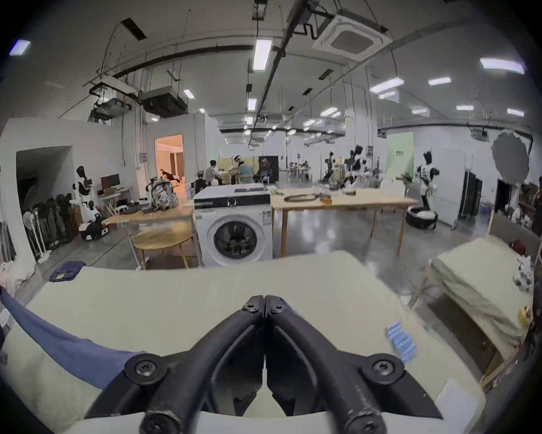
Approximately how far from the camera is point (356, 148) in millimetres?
3609

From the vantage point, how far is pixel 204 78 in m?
5.550

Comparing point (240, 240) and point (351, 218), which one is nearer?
point (240, 240)

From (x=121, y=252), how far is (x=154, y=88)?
6350 mm

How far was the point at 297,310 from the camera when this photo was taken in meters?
0.559

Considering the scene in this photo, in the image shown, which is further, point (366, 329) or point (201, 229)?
point (201, 229)

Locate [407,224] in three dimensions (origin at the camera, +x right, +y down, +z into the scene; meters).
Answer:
(2.921, 0.128, 2.938)

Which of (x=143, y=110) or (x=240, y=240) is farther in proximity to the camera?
(x=143, y=110)

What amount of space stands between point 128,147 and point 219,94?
5339mm

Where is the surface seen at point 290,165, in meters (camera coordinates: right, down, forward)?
(0.896, -2.311, 7.401)

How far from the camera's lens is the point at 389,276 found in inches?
61.22

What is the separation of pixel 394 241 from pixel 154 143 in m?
7.411

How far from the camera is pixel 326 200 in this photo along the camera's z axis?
4.579 feet

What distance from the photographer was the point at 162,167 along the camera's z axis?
5.592 meters

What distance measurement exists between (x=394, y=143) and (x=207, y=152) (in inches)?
242.23

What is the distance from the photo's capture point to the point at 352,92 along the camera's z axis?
490.9cm

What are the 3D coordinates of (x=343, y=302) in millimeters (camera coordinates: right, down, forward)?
(286, 328, 575)

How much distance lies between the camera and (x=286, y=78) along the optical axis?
627.4cm

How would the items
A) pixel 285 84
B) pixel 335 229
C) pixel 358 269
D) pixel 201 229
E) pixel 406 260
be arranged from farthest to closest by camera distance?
pixel 285 84, pixel 335 229, pixel 406 260, pixel 201 229, pixel 358 269

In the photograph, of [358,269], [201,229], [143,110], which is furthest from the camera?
[143,110]

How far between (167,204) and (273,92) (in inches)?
342.34

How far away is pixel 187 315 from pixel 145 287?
31.5 centimetres

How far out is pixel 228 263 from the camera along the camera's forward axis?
4.484 ft
